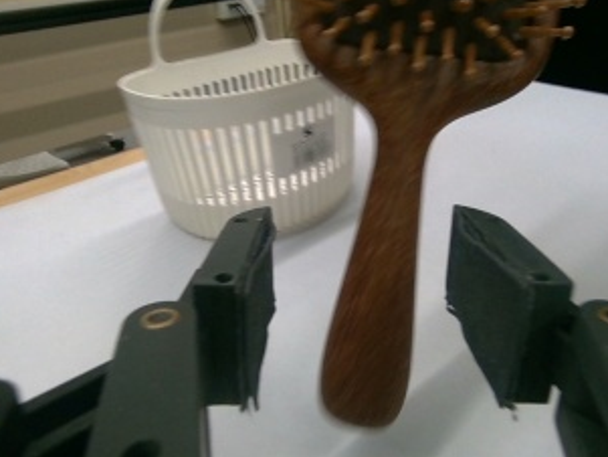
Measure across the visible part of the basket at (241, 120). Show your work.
Real size ≈ 16.7 cm
Edges: (149, 40), (315, 219)
Size in pixels = √((315 − 149)² + (219 − 40)²) = 244 px
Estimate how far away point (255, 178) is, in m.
0.27
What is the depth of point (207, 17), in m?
1.42
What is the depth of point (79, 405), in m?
0.06
